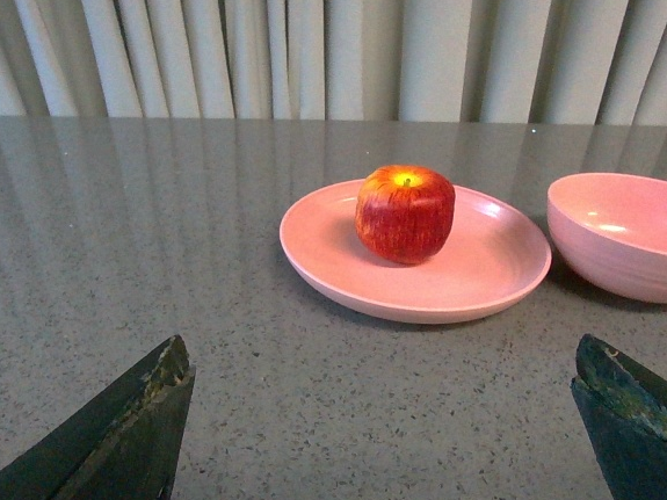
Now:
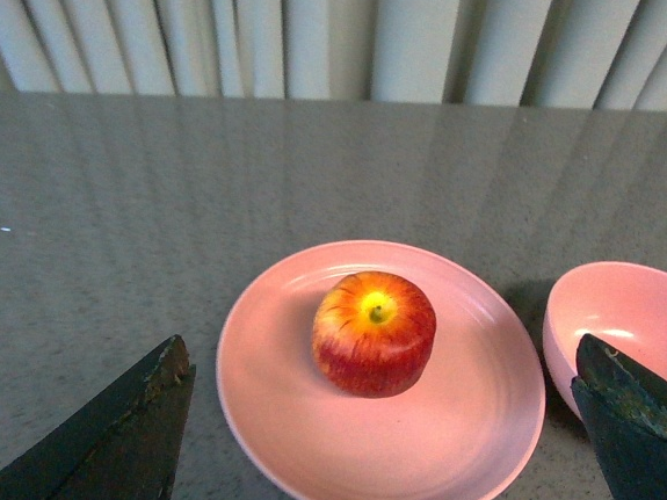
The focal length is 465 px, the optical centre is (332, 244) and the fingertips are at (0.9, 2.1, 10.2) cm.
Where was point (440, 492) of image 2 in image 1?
[468, 316]
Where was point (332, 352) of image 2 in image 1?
[372, 207]
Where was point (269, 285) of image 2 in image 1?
[318, 203]
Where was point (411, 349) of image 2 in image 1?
[435, 203]
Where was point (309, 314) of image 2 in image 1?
[351, 224]
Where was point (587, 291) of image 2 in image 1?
[586, 194]
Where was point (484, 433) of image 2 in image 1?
[502, 289]
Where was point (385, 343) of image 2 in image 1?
[414, 195]
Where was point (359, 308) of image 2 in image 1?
[393, 179]
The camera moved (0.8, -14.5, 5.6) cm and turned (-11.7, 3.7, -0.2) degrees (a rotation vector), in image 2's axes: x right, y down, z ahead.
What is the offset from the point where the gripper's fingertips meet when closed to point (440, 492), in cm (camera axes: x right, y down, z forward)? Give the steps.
In image 1: (468, 316)
Lens distortion: small
With the camera's turn undone = (468, 316) rotated by (11.7, -3.7, 0.2) degrees = (435, 220)
Disparity in y = 220 - 492 = -272 px
Pixels from centre = 220 - 244 = -24 px
Depth = (focal length · move down - pixels from centre · move ahead) / disparity = (465 · (-14.5) - (-24) · 5.6) / (-272) = (-6742.5 - (-134.4)) / (-272) = -6608.1 / (-272) = 24.3 cm
Right of the camera ≈ 5.7 cm
Down from the camera ≈ 13.1 cm
From the fingertips = (right, down, depth) - fingertips = (5.7, 13.1, 24.3) - (0.9, 2.1, 10.2) = (4.8, 11.0, 14.1) cm
Between the fingers? no
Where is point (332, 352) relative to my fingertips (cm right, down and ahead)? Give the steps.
In image 1: (372, 207)
Lens distortion: small
With the camera's turn undone = (372, 207) rotated by (11.7, -3.7, 0.2) degrees = (343, 109)
Disparity in y = 109 - 352 = -243 px
Pixels from centre = 109 - 244 = -135 px
Depth = (focal length · move down - pixels from centre · move ahead) / disparity = (465 · (-14.5) - (-135) · 5.6) / (-243) = (-6742.5 - (-756)) / (-243) = -5986.5 / (-243) = 24.6 cm
Right of the camera = (x - centre x) · depth / focal length = (332 - 332) · 24.6 / 465 = 0.0 cm
Down from the camera = (y - centre y) · depth / focal length = (352 - 244) · 24.6 / 465 = 5.7 cm
From the fingertips = (right, down, depth) - fingertips = (0.0, 5.7, 24.6) - (0.9, 2.1, 10.2) = (-0.9, 3.6, 14.4) cm
Between the fingers? no
